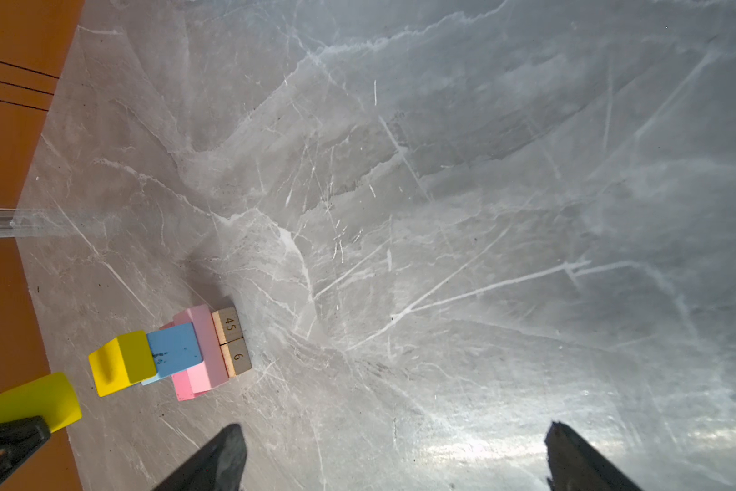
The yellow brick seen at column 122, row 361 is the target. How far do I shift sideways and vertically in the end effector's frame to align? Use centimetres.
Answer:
16.9 cm to the left, 4.9 cm down
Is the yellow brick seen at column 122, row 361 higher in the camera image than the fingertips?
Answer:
yes
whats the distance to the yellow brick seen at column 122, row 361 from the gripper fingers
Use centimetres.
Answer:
19.6 cm
